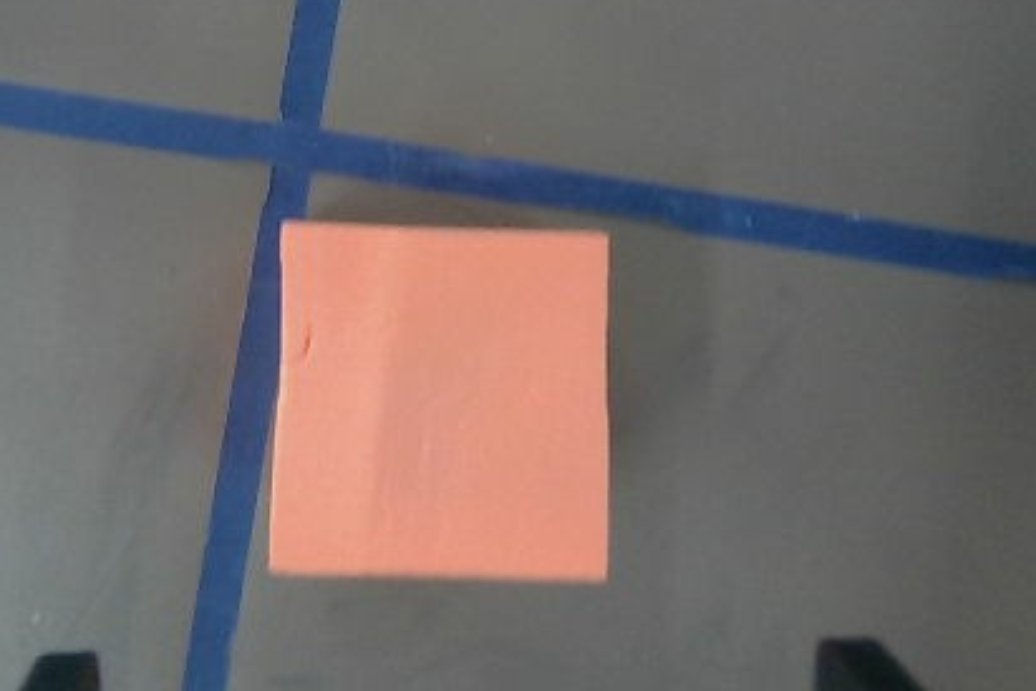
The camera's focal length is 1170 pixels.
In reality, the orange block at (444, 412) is 0.057 metres wide.
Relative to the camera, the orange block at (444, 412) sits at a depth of 0.206 metres.
